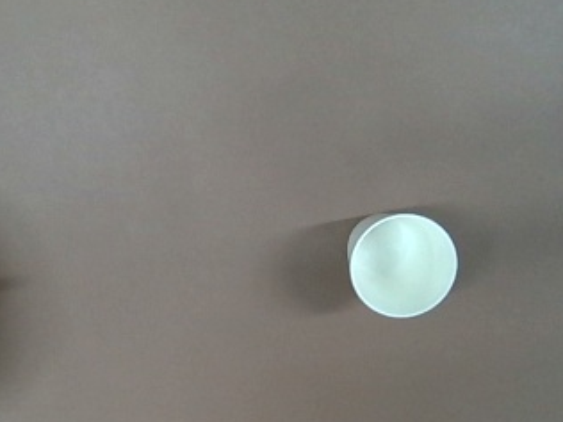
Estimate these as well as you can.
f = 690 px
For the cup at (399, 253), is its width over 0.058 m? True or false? true
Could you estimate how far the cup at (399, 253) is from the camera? about 19.8 in
